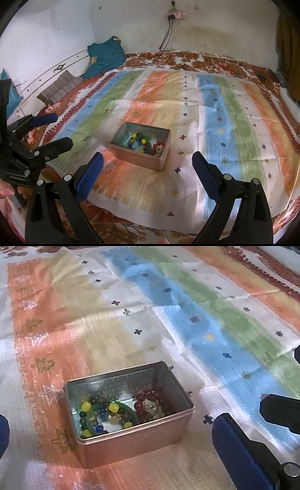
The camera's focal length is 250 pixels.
Need the farther of the striped cloth near column 65, row 306 and the white pillow near column 286, row 253 from the camera. Answer in JSON.
Answer: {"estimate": "white pillow"}
Who is nearer to the camera, the spot at pixel column 272, row 267 or the small open metal tin near column 171, row 419? Answer in JSON.
Answer: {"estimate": "small open metal tin near column 171, row 419"}
Which is closer to where the photo was taken from, the spot at pixel column 179, row 402 or the spot at pixel column 238, row 254? Answer in JSON.
Answer: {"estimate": "spot at pixel column 179, row 402"}
